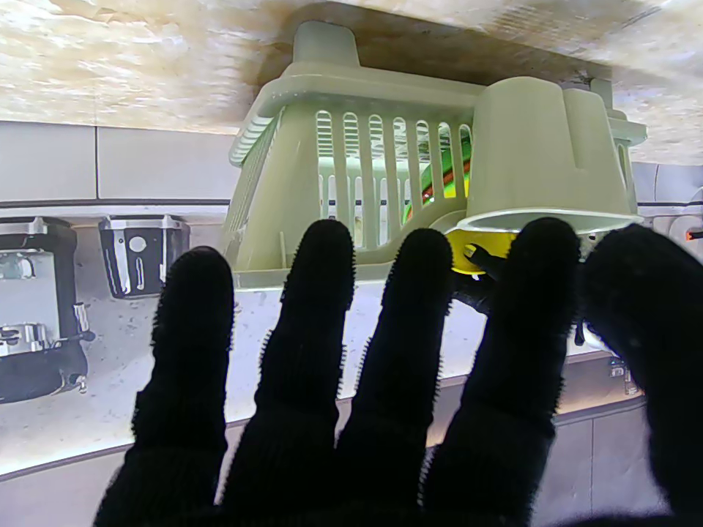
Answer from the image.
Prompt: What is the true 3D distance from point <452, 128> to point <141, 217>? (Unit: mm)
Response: Estimated: 448 mm.

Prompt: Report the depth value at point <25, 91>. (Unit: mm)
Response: About 407 mm.

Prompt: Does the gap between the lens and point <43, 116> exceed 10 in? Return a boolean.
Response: true

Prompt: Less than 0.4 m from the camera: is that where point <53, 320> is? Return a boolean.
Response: false

